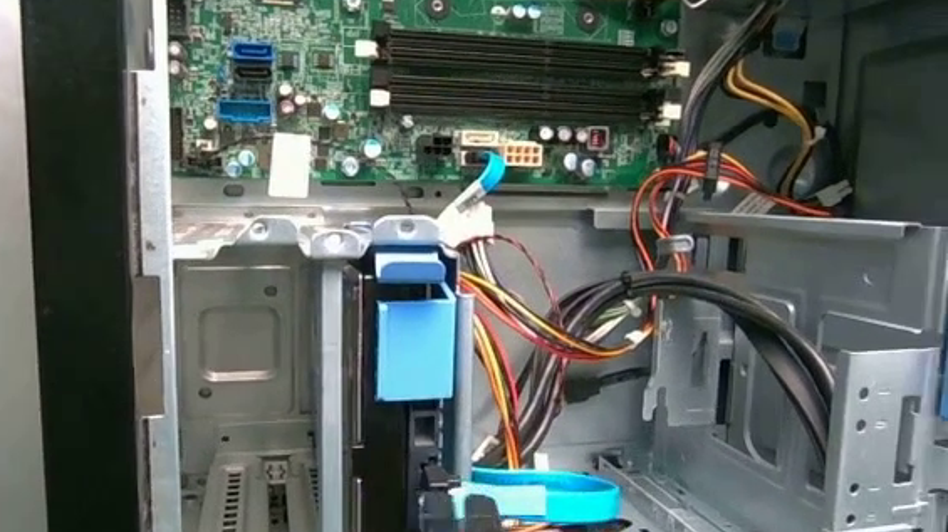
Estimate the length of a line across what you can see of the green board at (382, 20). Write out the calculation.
True span: about 23.6 cm
Opposite edges: (177, 20), (678, 20)
Span in the image = 678 - 177 = 501 px
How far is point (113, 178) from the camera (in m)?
0.137
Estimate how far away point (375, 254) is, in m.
0.169
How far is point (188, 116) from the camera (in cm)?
28.3
